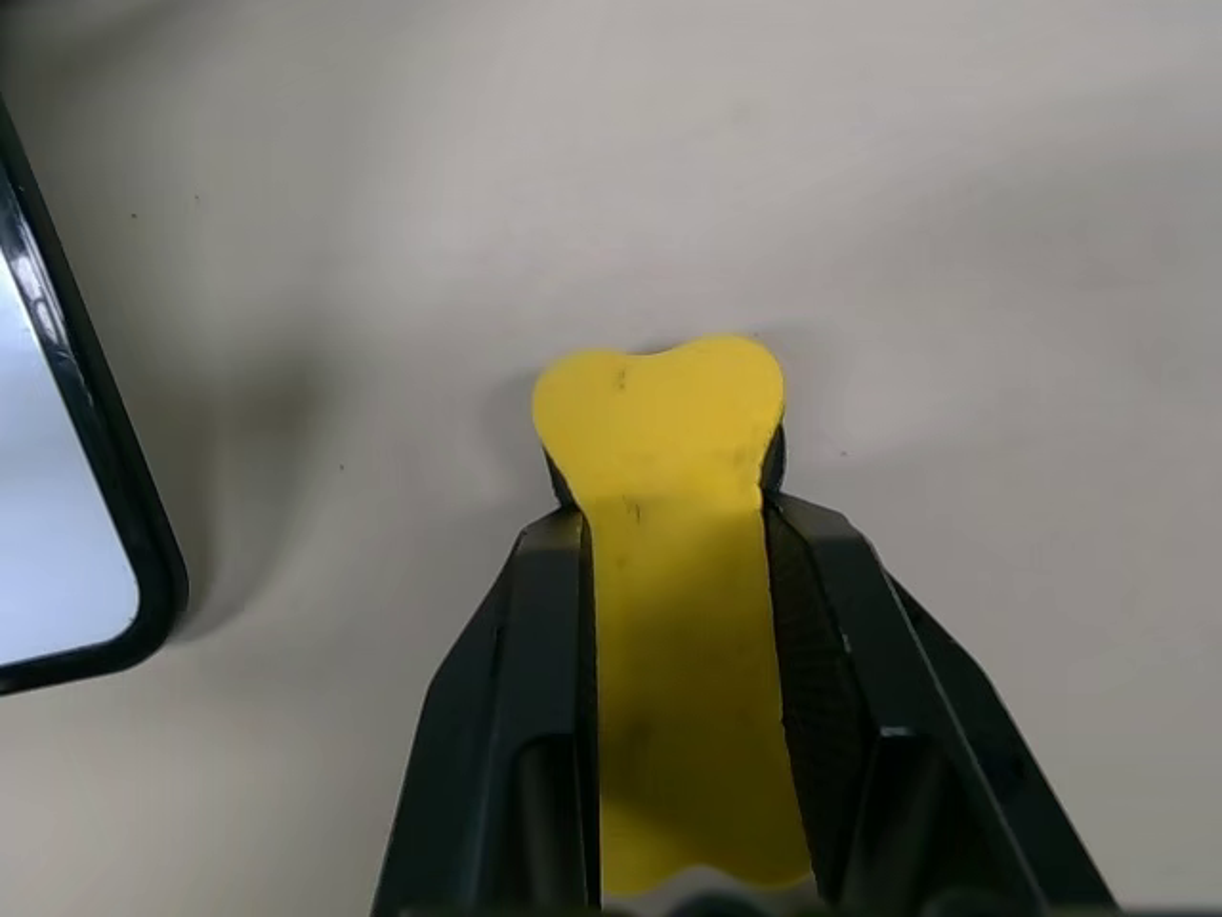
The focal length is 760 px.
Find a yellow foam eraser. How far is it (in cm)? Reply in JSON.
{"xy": [659, 438], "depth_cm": 9.4}
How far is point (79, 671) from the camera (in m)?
0.094
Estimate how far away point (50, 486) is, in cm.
8.9
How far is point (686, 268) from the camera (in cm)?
10.9
